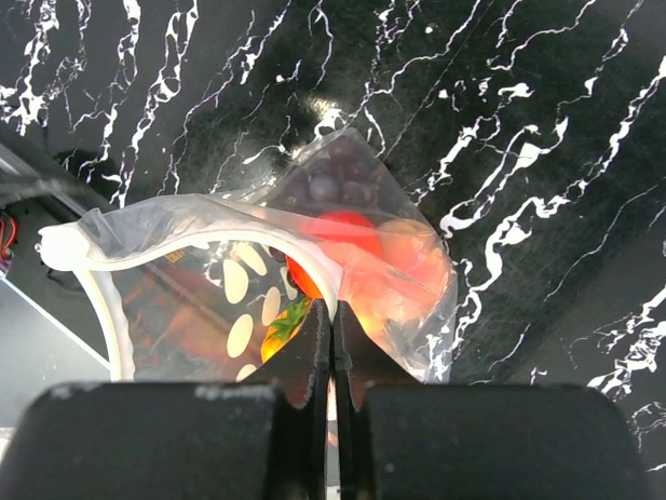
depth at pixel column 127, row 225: 0.17 metres
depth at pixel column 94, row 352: 0.47 metres
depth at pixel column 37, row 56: 0.42 metres
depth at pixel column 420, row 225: 0.35 metres
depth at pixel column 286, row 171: 0.37 metres
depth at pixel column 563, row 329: 0.34 metres
